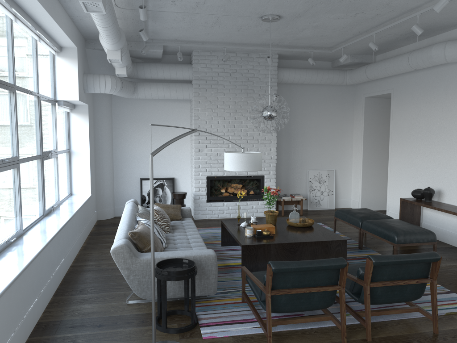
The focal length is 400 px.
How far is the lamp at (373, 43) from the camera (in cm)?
587.1
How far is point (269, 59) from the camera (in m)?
6.941
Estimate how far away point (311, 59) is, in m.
7.095
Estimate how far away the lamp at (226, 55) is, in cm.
683.5
